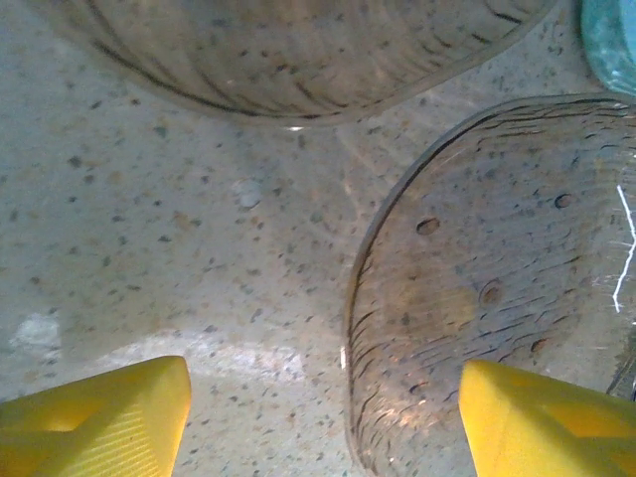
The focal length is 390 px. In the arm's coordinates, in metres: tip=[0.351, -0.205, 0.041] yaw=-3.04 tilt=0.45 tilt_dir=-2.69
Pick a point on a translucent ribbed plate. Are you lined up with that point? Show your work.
Translucent ribbed plate: at (495, 255)
Spot straight below the gripper: (284, 322)
Error right in the image ≈ 0.081 m
Error up in the image ≈ 0.010 m
Image right, in the arm's axes = (cos(yaw), sin(yaw)) = (cos(-3.04), sin(-3.04)) = (-0.995, -0.101)
Image up, in the arm's axes = (-sin(yaw), cos(yaw)) = (0.101, -0.995)
Move = error right · image right + error up · image up = 0.081 · (-0.995, -0.101) + 0.010 · (0.101, -0.995) = (-0.080, -0.018) m
Goal = tip + move = (0.351, -0.205) + (-0.080, -0.018) = (0.271, -0.223) m
Distance to move = √((-0.080)² + (-0.018)²) = 0.082 m
Lined up (within 0.02 m)? 0.082 ≥ 0.02, so no
